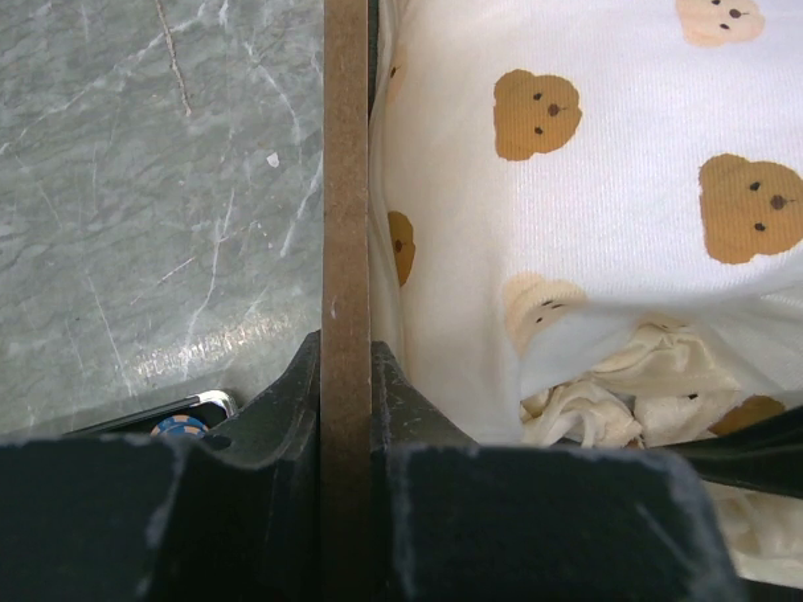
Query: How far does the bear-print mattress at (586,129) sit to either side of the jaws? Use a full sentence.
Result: Measured sideways from the fingers, the position of the bear-print mattress at (586,129) is 83 mm right.
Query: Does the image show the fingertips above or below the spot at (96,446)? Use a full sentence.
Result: The fingertips appear above the spot at (96,446) in the image.
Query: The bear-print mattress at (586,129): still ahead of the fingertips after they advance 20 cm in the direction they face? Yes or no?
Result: No.
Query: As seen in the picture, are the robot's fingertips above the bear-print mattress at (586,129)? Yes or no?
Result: No.
